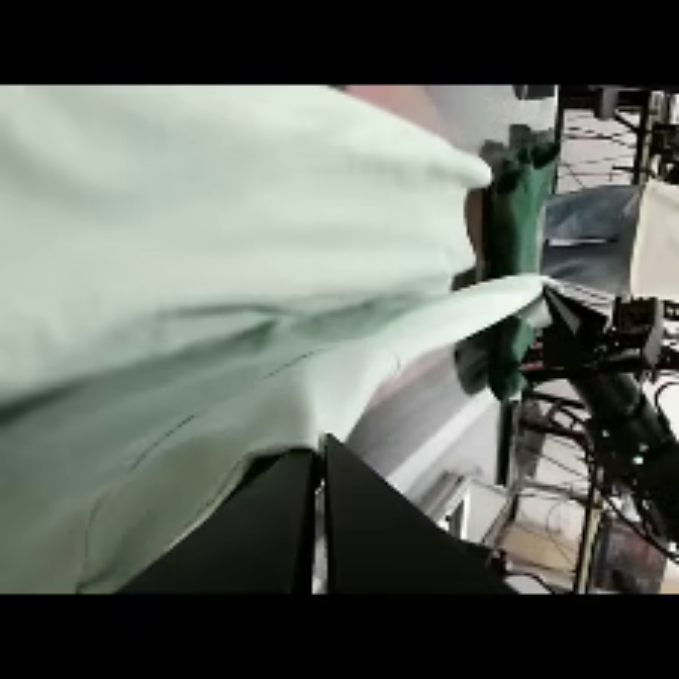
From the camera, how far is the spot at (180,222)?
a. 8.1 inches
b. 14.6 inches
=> b.
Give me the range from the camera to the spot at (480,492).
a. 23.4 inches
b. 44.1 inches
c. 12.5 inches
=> b.
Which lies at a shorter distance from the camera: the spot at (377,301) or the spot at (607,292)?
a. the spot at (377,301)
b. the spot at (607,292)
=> a.
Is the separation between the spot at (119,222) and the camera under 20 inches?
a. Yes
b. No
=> a.
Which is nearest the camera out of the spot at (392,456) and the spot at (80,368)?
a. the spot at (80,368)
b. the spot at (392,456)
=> a.
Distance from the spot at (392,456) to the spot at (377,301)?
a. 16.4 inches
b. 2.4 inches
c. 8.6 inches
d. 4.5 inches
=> c.
